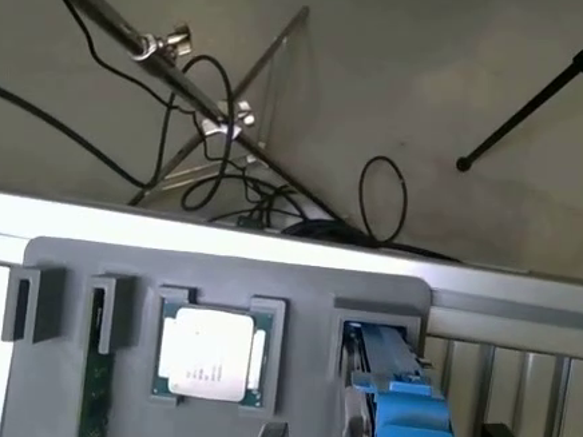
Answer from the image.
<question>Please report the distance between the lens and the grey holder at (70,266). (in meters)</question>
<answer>0.277 meters</answer>
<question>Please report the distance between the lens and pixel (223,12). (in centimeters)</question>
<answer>114.3 centimeters</answer>
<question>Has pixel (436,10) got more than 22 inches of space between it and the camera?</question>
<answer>Yes</answer>
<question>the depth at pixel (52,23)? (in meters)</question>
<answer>1.180 meters</answer>
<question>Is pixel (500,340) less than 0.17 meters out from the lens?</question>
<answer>No</answer>
